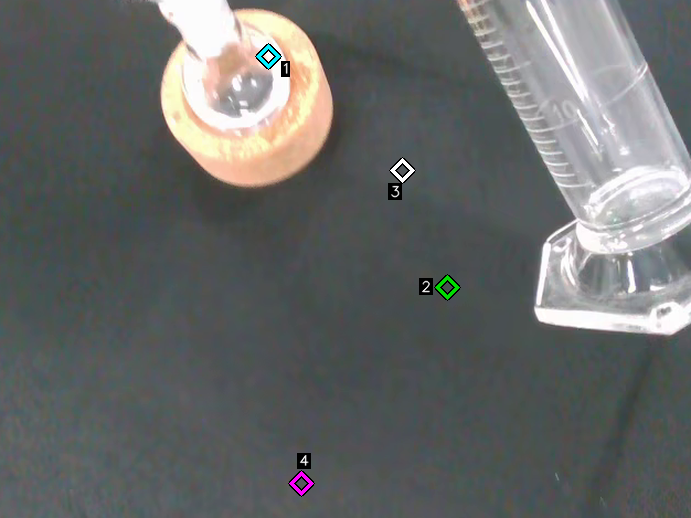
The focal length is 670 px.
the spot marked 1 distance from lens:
12 inches
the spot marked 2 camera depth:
12 inches
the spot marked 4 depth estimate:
12 inches
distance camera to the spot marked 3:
13 inches
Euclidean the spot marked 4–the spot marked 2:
4 inches
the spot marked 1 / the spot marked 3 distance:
3 inches
